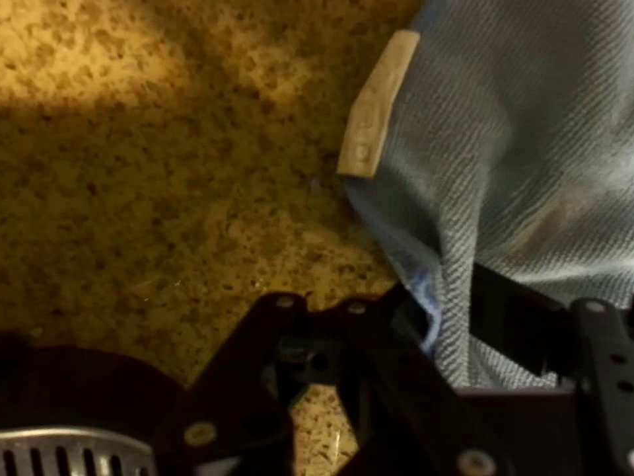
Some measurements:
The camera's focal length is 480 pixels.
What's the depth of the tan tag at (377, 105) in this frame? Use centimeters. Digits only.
15.5
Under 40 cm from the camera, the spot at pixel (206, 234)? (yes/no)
yes
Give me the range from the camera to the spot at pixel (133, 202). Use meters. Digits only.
0.170
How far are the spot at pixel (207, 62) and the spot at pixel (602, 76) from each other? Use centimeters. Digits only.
12.7
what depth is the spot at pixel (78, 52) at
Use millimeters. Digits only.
167
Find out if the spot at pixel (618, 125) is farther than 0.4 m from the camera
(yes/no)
no
